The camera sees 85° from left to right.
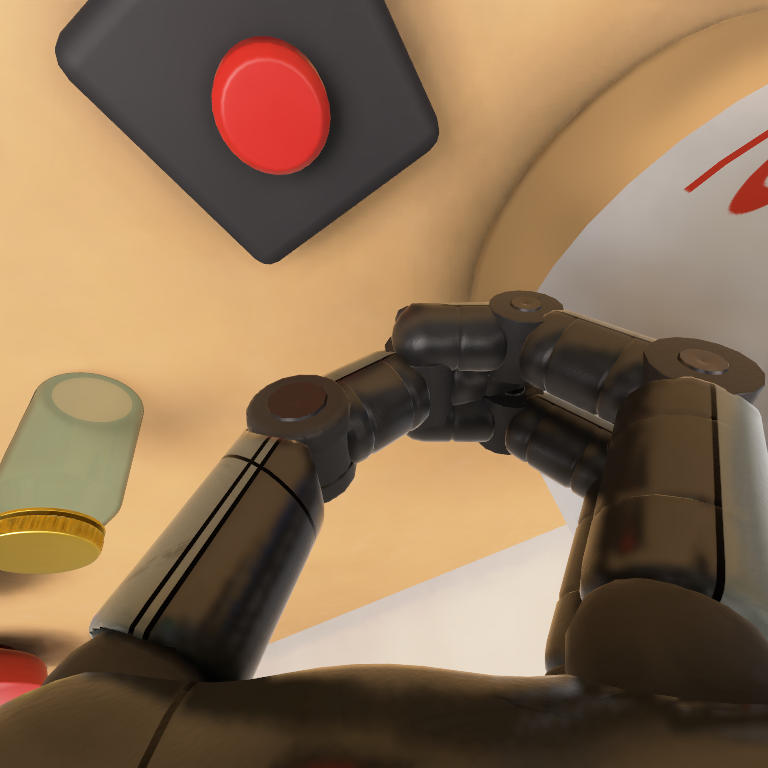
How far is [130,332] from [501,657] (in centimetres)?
65.2

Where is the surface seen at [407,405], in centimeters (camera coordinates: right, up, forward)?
(0.5, -0.5, 9.0)

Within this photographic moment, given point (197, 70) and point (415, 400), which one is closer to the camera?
point (415, 400)

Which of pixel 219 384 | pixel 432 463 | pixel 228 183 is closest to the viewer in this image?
pixel 228 183

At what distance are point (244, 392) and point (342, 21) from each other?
206mm

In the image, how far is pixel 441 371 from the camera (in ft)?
0.307

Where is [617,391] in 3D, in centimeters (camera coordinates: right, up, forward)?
(4.2, -0.1, 7.5)

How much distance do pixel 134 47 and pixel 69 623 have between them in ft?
2.060

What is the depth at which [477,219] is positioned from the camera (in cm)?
21.7

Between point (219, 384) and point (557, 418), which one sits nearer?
point (557, 418)

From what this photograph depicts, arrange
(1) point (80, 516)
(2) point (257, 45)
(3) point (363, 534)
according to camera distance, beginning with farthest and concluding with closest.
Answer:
(3) point (363, 534), (1) point (80, 516), (2) point (257, 45)

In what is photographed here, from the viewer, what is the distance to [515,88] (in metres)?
0.176

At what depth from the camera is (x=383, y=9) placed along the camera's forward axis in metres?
0.126

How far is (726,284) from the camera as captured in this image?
11.8 centimetres

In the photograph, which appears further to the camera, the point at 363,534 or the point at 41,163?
the point at 363,534

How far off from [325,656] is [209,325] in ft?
2.412

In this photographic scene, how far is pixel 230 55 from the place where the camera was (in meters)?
0.117

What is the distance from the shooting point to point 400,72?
0.136m

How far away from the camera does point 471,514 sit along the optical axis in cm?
50.5

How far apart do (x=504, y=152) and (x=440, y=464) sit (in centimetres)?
27.7

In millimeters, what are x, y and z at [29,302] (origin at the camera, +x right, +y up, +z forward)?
(-173, 40, 201)

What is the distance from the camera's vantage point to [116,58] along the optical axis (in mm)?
120

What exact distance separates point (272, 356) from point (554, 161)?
0.182 meters
